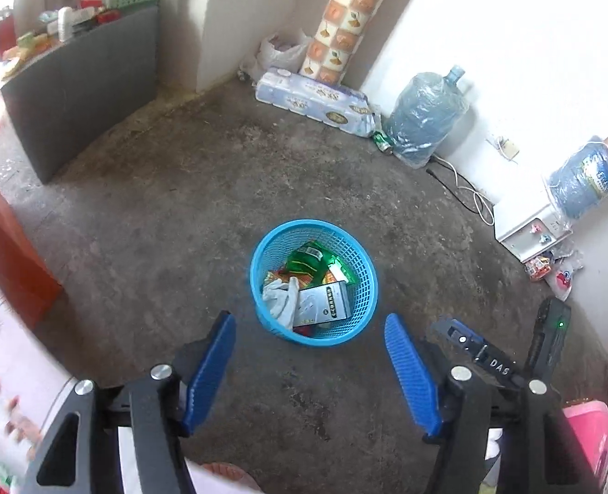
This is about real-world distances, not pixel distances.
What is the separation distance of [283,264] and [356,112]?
0.734 m

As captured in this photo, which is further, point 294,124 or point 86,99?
point 294,124

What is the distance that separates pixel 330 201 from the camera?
88.8cm

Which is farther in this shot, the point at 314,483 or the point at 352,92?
the point at 352,92

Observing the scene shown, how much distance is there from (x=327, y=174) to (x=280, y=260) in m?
0.434

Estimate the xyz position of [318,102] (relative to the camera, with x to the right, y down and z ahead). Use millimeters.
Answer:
(56, -561, 992)

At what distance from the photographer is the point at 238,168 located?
0.834 metres

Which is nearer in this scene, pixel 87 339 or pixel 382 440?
pixel 87 339

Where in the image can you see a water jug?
(426,119)

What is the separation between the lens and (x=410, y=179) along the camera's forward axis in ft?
3.564

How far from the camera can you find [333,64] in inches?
38.42

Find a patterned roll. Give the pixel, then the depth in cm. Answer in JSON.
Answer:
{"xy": [348, 13], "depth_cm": 76.4}

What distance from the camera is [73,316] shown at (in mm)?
495

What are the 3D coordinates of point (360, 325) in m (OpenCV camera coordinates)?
(0.105, 0.146, 0.503)

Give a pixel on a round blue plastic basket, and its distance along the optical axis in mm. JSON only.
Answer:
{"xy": [355, 243], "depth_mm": 571}

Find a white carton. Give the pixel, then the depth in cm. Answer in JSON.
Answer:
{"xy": [323, 307], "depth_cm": 57.7}

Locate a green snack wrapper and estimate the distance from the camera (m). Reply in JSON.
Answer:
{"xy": [307, 261], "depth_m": 0.624}

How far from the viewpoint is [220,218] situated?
2.426ft

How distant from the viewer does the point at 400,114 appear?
1.022 m

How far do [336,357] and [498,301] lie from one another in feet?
2.583

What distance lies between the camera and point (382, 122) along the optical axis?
1152 mm

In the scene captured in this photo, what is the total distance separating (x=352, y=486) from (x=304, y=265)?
0.592m
